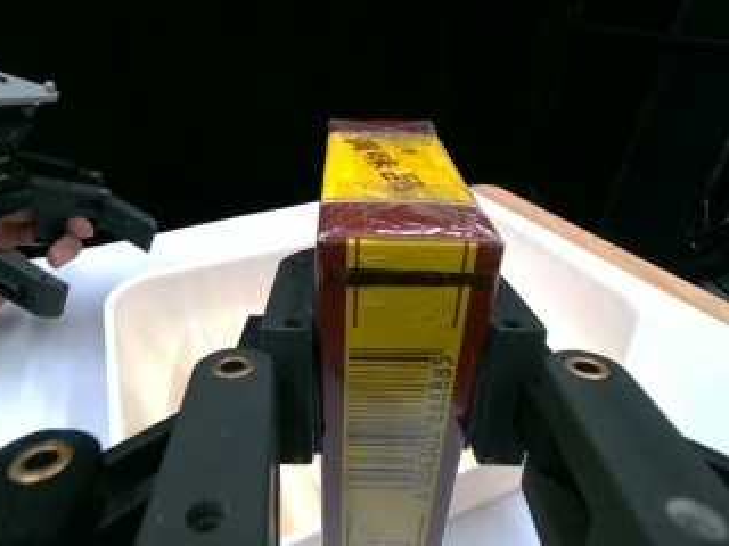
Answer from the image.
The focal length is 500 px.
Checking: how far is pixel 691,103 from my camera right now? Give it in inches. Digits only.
48.9
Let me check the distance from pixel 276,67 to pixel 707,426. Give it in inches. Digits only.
41.0
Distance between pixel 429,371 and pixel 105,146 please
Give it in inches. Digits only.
42.5
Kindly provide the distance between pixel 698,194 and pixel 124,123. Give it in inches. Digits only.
57.3
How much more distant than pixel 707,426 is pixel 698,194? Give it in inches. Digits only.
43.3
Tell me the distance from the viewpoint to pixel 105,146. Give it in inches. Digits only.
38.4
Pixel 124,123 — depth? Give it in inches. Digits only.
38.4
